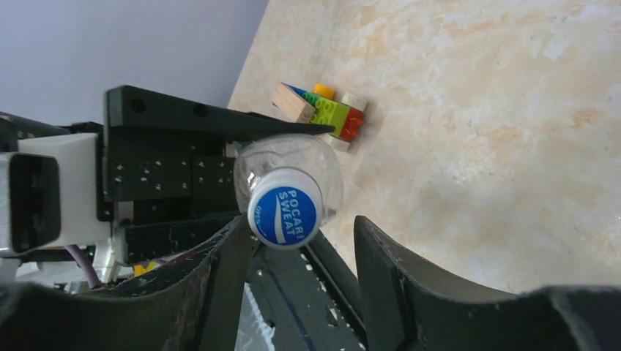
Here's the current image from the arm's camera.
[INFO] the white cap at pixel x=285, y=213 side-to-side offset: 0.6 centimetres to the left
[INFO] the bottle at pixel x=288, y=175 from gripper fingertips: 3.1 centimetres
